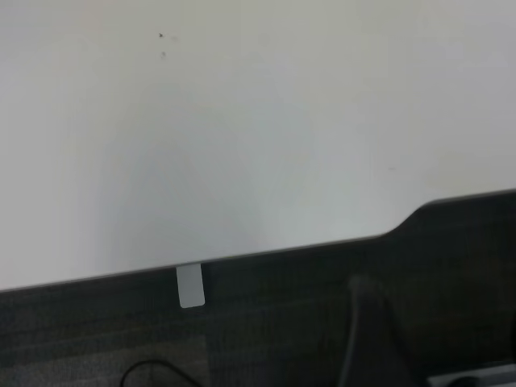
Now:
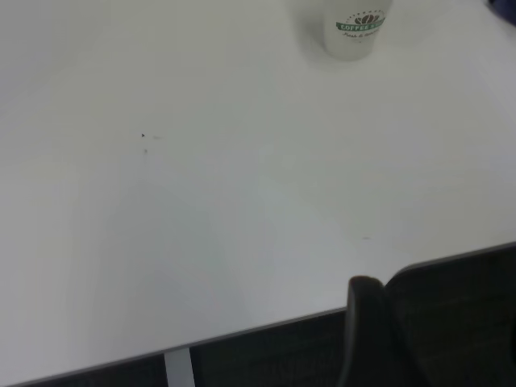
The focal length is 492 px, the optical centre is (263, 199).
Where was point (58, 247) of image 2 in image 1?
[68, 152]
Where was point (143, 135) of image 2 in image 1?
[159, 35]
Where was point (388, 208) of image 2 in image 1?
[418, 137]
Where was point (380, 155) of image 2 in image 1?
[417, 77]
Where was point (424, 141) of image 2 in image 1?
[467, 64]
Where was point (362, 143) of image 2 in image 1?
[399, 62]
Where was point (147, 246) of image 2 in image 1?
[161, 159]
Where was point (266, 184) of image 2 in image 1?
[289, 101]
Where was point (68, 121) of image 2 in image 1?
[78, 12]
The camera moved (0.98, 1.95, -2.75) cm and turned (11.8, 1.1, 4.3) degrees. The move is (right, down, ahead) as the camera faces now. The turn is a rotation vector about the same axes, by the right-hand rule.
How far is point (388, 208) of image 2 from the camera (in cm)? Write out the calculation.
Match in image 1: (418, 137)
Lens distortion: small
Corrected for the turn = (418, 137) rotated by (-11.8, -1.1, -4.3) degrees = (405, 228)
Parallax in y = 228 - 208 = 20 px
Pixels from centre = 228 - 199 = 29 px
Depth = (focal length * move down - pixels from centre * move ahead) / parallax = (492 * 1.95 - 29 * (-2.75)) / 20 = (959.4 - (-79.75)) / 20 = 1039.15 / 20 = 52.0 cm
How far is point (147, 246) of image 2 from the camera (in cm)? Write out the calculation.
Match in image 1: (161, 159)
Lens distortion: small
Corrected for the turn = (161, 159) rotated by (-11.8, -1.1, -4.3) degrees = (152, 269)
Parallax in y = 269 - 246 = 23 px
Pixels from centre = 269 - 199 = 70 px
Depth = (focal length * move down - pixels from centre * move ahead) / parallax = (492 * 1.95 - 70 * (-2.75)) / 23 = (959.4 - (-192.5)) / 23 = 1151.9 / 23 = 50.1 cm
